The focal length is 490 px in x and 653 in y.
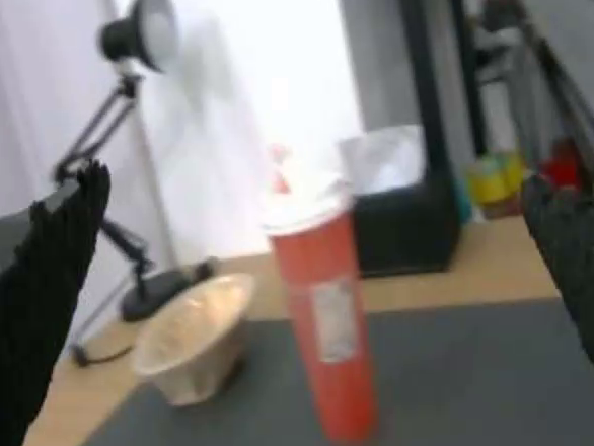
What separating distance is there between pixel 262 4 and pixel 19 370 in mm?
926

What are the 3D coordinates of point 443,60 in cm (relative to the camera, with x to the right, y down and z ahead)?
(39.8, -33.4, 134.6)

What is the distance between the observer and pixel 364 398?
0.48 meters

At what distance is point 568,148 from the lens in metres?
2.66

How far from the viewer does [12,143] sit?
4.088ft

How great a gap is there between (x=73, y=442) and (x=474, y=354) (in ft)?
1.64

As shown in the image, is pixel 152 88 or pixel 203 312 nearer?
pixel 203 312

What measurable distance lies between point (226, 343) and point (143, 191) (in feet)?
2.07

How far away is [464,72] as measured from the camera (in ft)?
4.72

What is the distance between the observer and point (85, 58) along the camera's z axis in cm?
114.9

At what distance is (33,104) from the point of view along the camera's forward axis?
1247 millimetres

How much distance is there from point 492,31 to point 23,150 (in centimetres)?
211.1

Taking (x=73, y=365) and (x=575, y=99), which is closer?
(x=73, y=365)

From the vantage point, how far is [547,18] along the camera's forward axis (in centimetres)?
273.0

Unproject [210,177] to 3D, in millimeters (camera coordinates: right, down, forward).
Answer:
(-197, -77, 1102)

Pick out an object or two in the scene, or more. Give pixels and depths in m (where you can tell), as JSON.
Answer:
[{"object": "lamp", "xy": [135, 38], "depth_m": 0.822}, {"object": "bowl", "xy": [196, 335]}, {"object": "cup", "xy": [323, 306], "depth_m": 0.452}]

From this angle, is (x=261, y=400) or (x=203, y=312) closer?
(x=261, y=400)

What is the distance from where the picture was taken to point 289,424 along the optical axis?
1.765 ft
